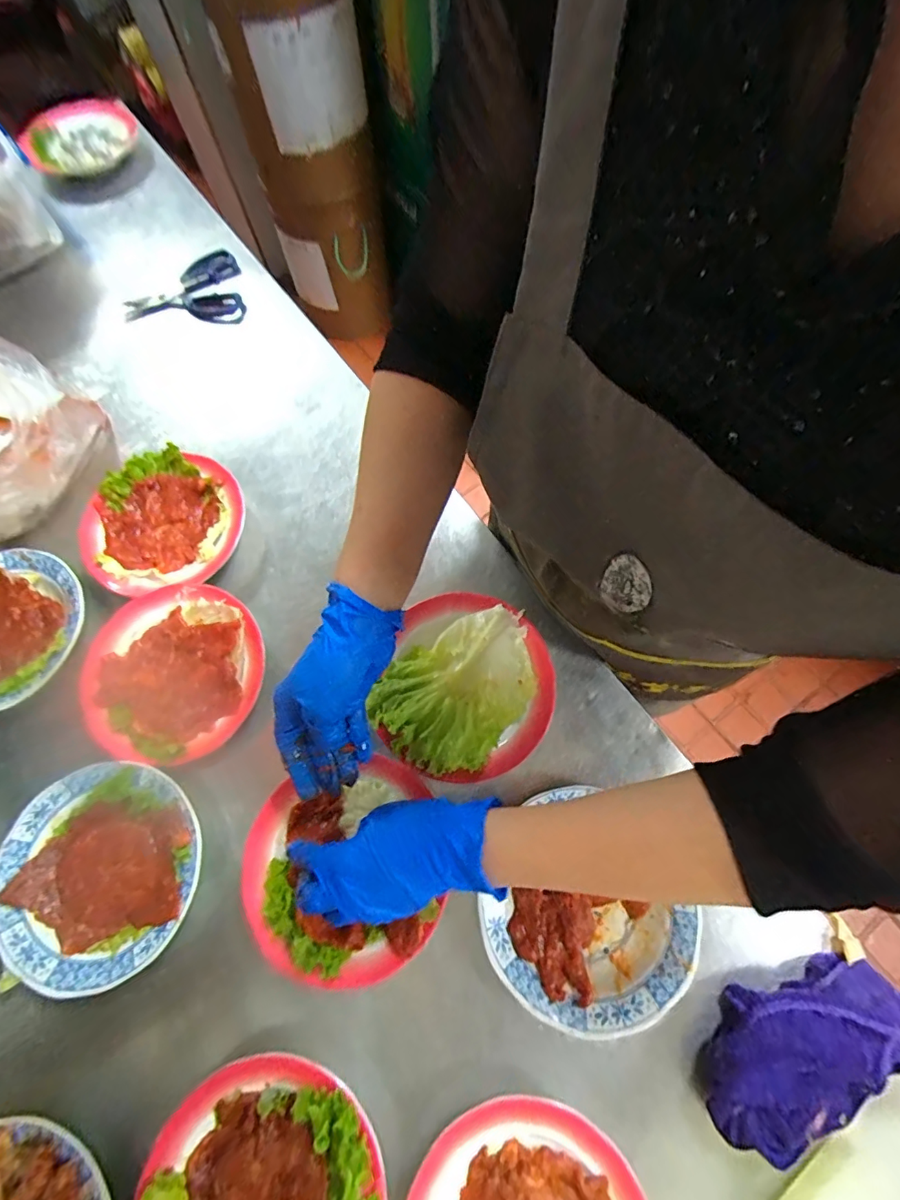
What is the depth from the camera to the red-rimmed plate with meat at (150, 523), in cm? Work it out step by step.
Opposite edges: (79, 524), (244, 524)
Actual size parallel to the image plane ≈ 17.6 cm
Apparent size = 244 - 79 = 165 px
Focal length ≈ 490 px
Depth = focal length * actual size / apparent size = 490 * 17.6 / 165 = 52.3 cm
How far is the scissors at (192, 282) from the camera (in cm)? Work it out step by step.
Opposite edges: (124, 303), (245, 304)
Actual size parallel to the image plane ≈ 16.4 cm
Apparent size = sqrt((245 - 124)^2 + (304 - 303)^2) = 121 px
Depth = focal length * actual size / apparent size = 490 * 16.4 / 121 = 66.4 cm
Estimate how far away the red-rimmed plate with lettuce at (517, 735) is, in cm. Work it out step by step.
Opposite edges: (470, 592), (470, 784)
Actual size parallel to the image plane ≈ 17.8 cm
Apparent size = 784 - 592 = 192 px
Depth = focal length * actual size / apparent size = 490 * 17.8 / 192 = 45.4 cm
